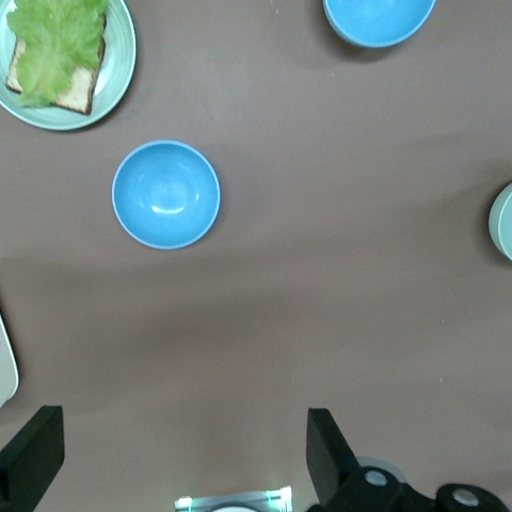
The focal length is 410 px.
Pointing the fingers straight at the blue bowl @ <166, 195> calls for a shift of 5.3 centimeters left and 11.5 centimeters up.
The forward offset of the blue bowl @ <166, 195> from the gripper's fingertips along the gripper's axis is 40.8 centimeters.
